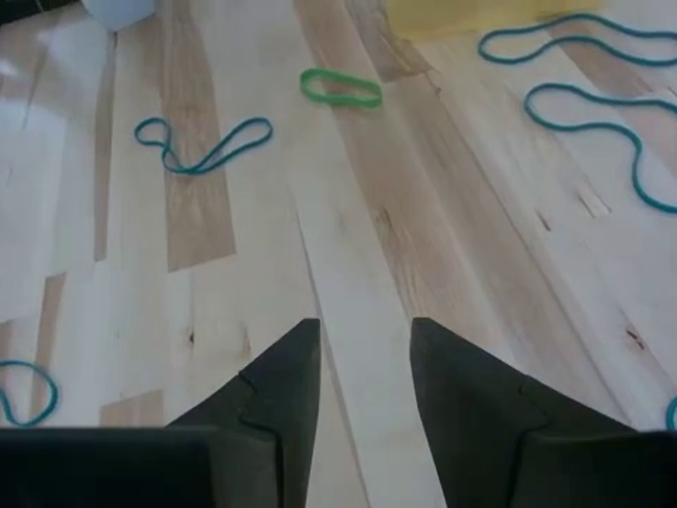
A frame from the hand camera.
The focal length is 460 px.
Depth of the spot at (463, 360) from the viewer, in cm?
About 8.3 cm.
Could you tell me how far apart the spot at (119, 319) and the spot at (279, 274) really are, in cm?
About 10.4 cm.
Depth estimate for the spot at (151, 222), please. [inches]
About 12.4 in.
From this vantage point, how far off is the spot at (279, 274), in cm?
About 27.8 cm.
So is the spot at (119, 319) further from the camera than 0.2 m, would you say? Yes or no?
Yes.
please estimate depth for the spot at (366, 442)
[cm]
About 22.1 cm.
